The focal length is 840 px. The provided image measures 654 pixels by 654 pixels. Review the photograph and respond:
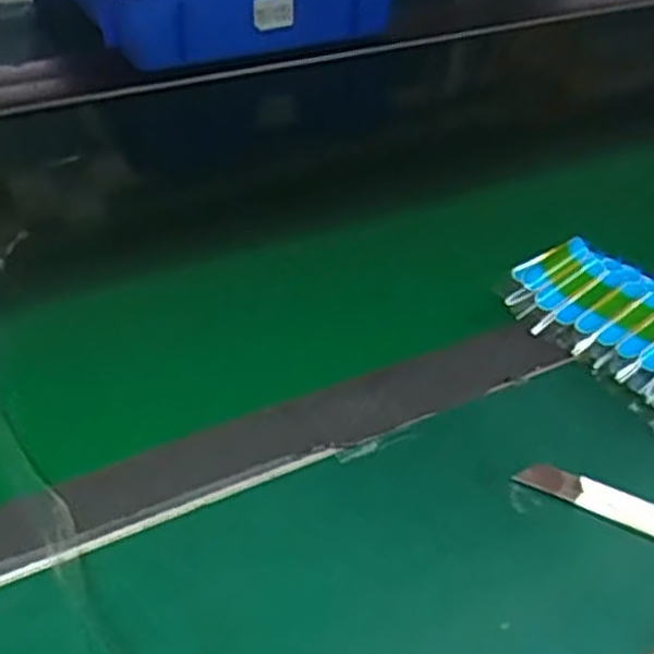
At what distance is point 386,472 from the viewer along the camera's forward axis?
1.391ft

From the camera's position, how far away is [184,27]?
28.80 inches

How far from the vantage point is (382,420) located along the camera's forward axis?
1.481 feet

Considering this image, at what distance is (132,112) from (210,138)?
7.8 centimetres

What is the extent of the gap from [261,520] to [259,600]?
0.136 feet

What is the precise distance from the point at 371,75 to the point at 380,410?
1.747 ft

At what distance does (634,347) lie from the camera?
1.550ft

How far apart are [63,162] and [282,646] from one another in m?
0.610

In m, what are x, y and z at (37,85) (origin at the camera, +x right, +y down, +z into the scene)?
(-0.252, -0.211, 0.743)

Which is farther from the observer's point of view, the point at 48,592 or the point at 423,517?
the point at 423,517

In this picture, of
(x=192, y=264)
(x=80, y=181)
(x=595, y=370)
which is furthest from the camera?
(x=192, y=264)

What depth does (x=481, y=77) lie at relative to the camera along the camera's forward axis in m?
1.365

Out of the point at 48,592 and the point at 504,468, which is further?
the point at 504,468

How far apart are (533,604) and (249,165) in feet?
1.996

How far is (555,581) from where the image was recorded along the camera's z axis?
38.3cm

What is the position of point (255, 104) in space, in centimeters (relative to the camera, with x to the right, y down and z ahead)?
(-6.8, -21.4, 80.6)

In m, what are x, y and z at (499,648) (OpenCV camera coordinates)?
(0.075, 0.139, 0.361)

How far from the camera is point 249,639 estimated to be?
1.162 ft

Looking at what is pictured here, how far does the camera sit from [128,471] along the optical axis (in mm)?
421

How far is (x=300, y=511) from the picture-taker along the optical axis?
1.317 ft

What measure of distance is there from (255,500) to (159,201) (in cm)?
54.3

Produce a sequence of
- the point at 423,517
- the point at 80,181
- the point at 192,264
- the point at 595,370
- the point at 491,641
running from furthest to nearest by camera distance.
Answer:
the point at 192,264 → the point at 80,181 → the point at 595,370 → the point at 423,517 → the point at 491,641
